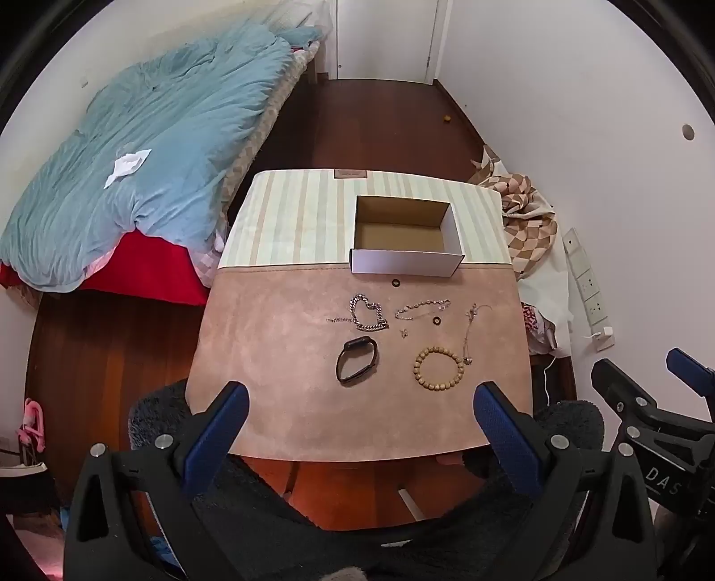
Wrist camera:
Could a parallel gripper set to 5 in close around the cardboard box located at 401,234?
no

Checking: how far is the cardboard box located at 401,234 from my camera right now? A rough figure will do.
It's roughly 47 cm from the lens.

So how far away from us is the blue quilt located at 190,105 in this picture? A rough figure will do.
51 cm or so.

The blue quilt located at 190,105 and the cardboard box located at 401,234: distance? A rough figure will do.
My estimate is 71 cm.

